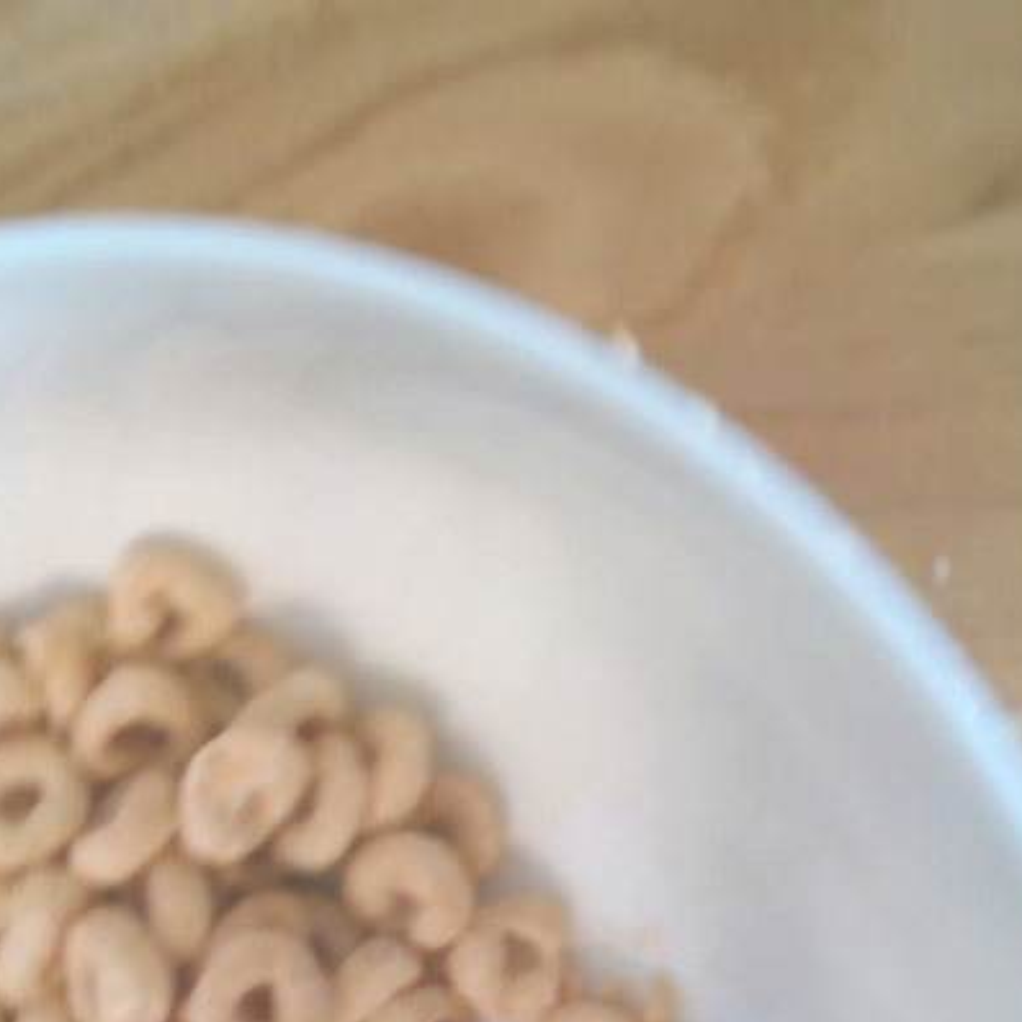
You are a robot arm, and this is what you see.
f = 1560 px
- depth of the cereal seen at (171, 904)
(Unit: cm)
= 16.7
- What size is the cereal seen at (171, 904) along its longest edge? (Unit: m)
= 0.010
